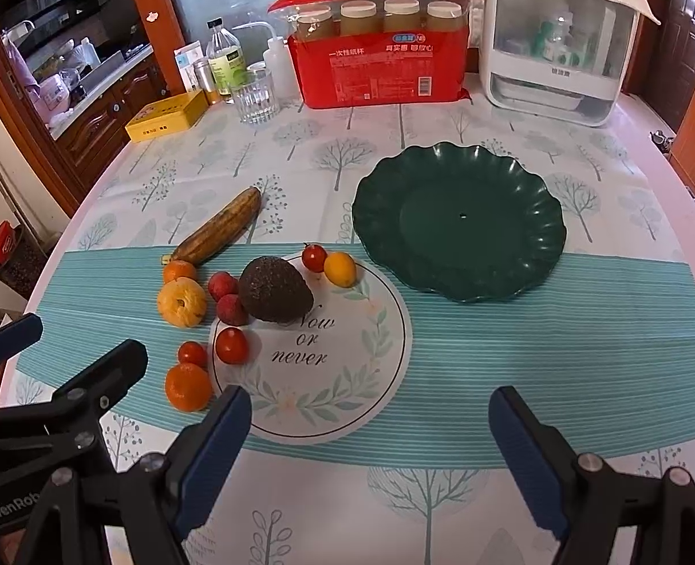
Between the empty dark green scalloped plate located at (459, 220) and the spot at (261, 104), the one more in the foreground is the empty dark green scalloped plate located at (459, 220).
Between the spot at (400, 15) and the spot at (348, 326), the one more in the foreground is the spot at (348, 326).
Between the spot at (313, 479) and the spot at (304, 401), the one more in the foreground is the spot at (313, 479).
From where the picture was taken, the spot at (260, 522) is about 23.9 cm away.
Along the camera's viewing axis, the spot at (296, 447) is 27.4 cm out.
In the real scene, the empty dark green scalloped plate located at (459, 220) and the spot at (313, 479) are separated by 30.8 cm, point to point.
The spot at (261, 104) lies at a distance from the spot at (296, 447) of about 56.8 cm.
